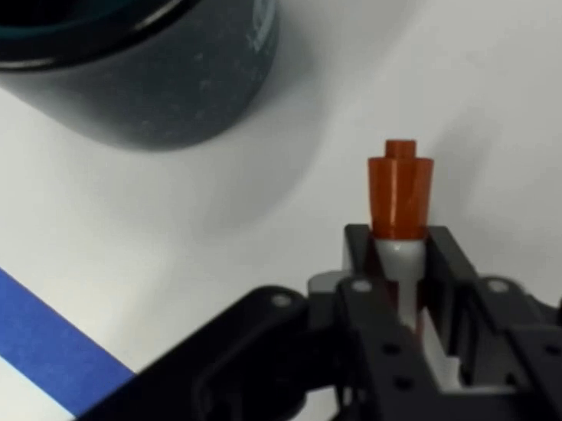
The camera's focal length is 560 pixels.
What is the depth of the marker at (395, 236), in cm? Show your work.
Actual span ≈ 1.5 cm
Edge pixels: (374, 236), (426, 236)
Apparent span = 426 - 374 = 52 px
Depth = focal length · actual span / apparent span = 560 · 1.5 / 52 = 16.2 cm
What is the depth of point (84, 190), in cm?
20.5
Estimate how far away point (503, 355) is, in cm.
10.3
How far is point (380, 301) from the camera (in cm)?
12.1
